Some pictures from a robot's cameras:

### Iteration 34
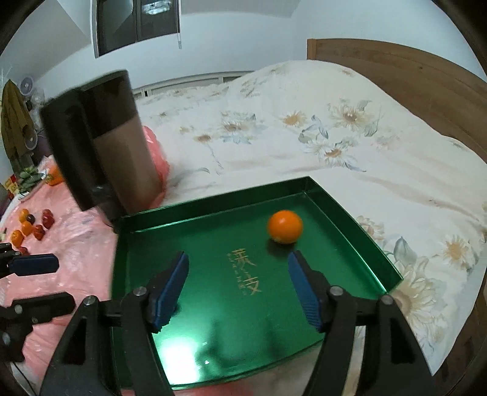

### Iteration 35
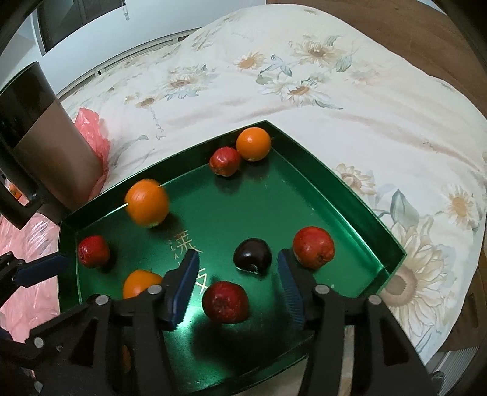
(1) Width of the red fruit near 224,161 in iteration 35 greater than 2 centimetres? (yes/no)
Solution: Yes.
